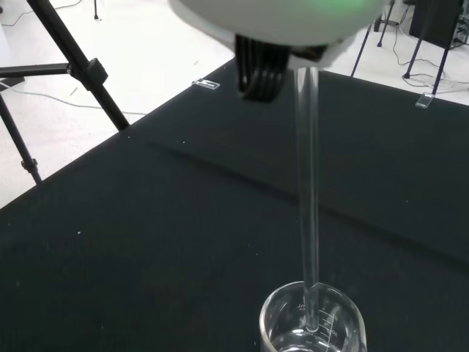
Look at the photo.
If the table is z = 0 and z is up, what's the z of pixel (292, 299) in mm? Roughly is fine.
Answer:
83 mm
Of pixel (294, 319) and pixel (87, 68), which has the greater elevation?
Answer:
Pixel (87, 68)
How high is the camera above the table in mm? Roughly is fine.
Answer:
356 mm
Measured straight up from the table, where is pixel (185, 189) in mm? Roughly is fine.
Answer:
0 mm
